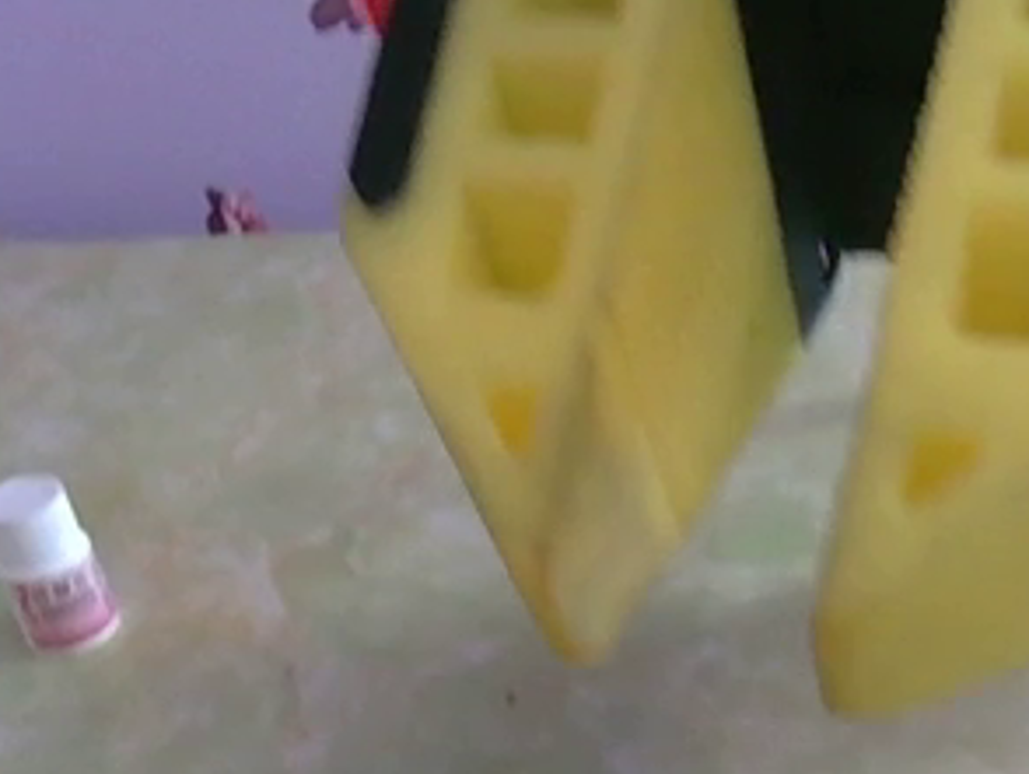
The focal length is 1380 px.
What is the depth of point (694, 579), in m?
0.428
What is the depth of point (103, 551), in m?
0.473
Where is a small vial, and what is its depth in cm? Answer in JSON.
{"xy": [40, 558], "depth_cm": 40.6}
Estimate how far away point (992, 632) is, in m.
0.098
